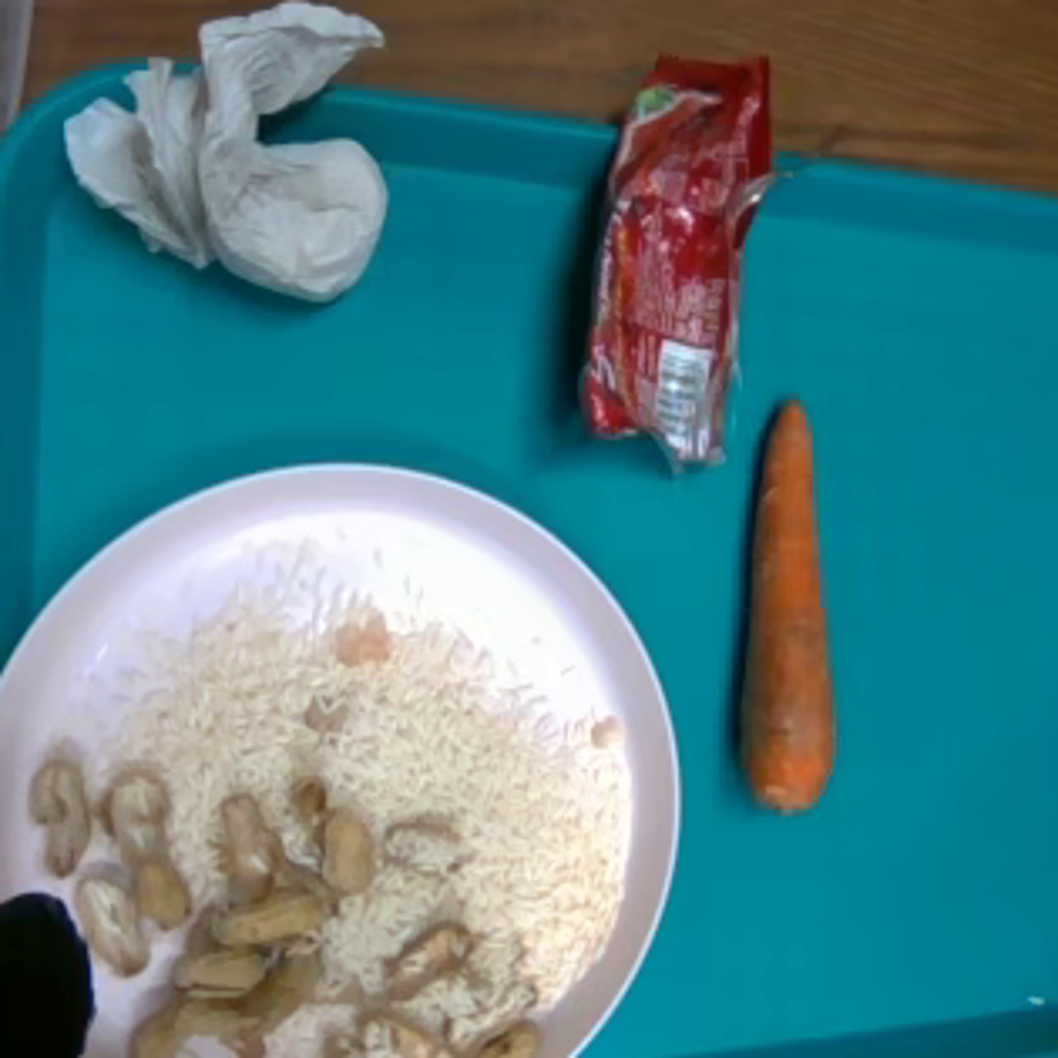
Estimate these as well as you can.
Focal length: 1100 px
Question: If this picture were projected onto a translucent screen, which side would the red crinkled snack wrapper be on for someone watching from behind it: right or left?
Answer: left

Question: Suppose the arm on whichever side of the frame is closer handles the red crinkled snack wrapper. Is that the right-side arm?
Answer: yes

